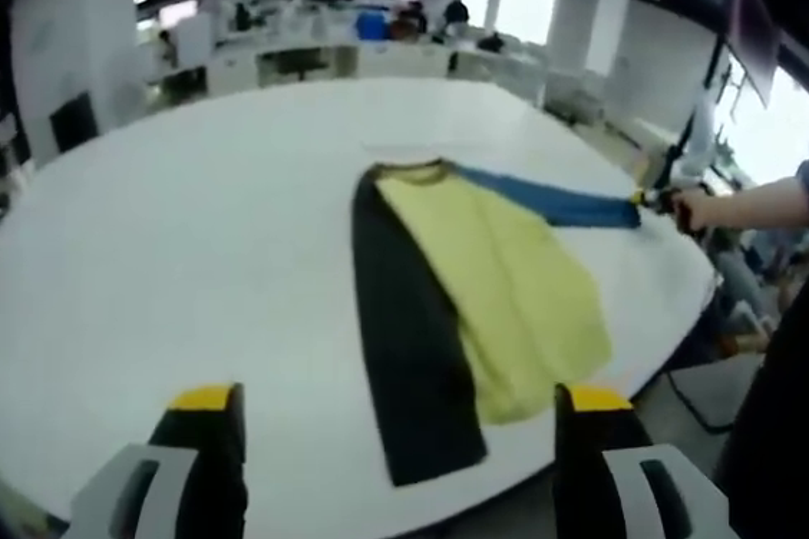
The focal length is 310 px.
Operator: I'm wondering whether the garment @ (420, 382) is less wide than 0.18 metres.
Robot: Yes
